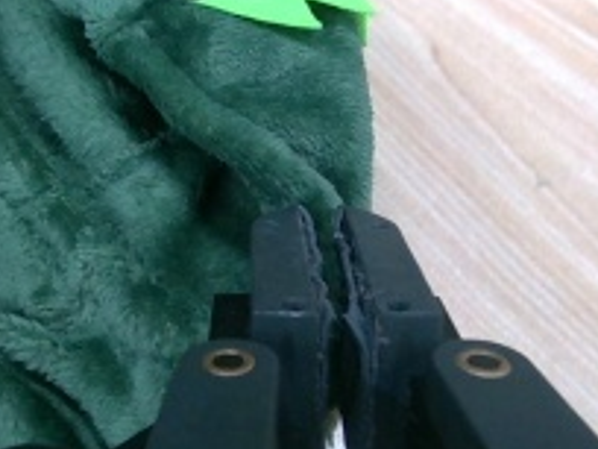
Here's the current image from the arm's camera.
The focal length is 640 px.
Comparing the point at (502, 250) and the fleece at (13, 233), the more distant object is the point at (502, 250).
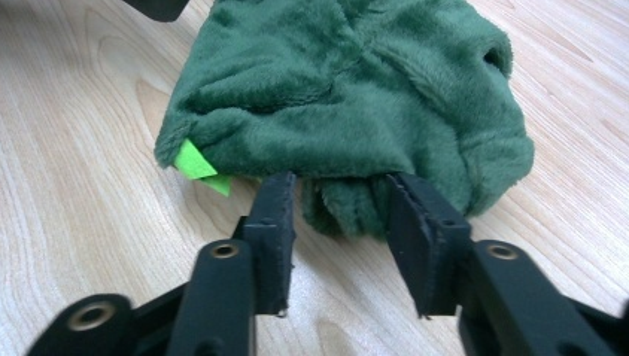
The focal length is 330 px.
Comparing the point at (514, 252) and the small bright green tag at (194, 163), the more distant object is the small bright green tag at (194, 163).
